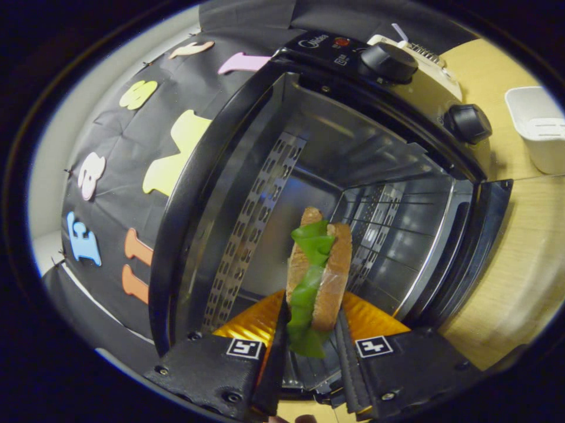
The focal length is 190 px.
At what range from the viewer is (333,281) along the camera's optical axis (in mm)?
103

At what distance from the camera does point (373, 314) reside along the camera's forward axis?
8.9 centimetres

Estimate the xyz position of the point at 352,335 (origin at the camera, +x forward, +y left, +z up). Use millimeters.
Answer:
(71, -33, -72)

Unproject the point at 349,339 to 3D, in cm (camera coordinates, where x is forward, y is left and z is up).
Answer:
(6.8, -3.0, -7.1)

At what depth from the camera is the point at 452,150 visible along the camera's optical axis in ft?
0.257

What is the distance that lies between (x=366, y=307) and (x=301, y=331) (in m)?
0.045

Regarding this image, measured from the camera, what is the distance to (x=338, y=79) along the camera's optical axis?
75 millimetres

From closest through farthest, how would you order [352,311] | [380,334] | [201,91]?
[380,334] → [352,311] → [201,91]

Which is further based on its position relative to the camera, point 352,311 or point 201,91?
point 201,91

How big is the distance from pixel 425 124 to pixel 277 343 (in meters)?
0.158

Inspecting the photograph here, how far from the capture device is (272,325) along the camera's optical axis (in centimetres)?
8.8

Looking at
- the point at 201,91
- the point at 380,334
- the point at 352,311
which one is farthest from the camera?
the point at 201,91

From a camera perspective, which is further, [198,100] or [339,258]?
[198,100]

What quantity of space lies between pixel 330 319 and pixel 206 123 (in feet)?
2.121

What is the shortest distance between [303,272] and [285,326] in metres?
0.041

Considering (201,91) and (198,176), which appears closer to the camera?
(198,176)

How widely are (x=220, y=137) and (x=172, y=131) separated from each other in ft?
2.072

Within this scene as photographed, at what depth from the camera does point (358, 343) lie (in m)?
0.059

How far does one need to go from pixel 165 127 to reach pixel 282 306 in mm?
736

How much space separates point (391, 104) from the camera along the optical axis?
0.250 ft

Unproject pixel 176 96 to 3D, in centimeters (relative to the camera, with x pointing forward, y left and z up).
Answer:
(52.5, 43.9, 51.5)

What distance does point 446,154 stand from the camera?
84 mm

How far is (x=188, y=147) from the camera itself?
520 millimetres
